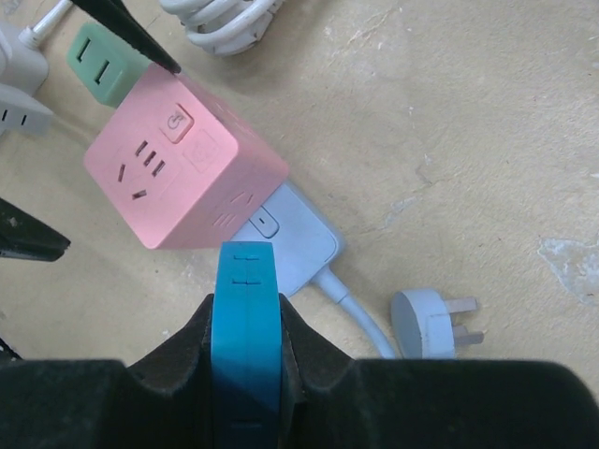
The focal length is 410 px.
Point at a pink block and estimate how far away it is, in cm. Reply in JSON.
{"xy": [185, 170], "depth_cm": 16.1}
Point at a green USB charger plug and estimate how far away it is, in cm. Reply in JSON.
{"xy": [109, 65], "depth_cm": 19.4}
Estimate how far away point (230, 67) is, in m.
0.25
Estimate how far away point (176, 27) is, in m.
0.27
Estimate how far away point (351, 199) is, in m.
0.22
